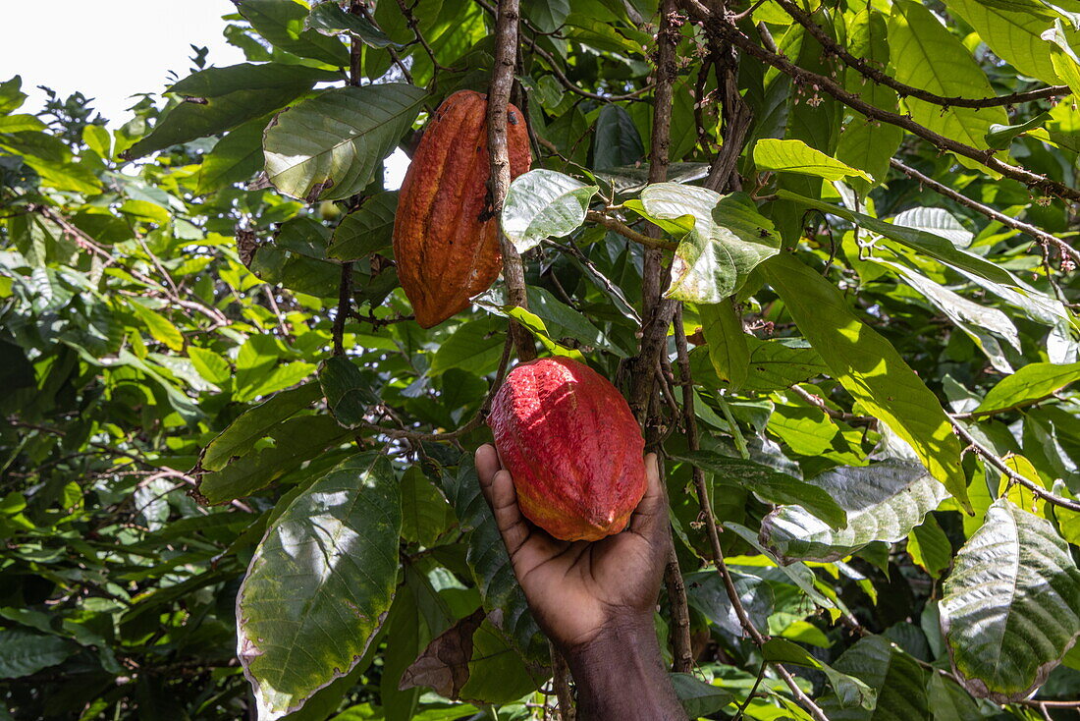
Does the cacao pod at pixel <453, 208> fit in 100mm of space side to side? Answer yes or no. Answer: Yes
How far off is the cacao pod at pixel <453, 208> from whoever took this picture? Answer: 809mm
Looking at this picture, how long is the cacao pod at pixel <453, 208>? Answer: 183mm
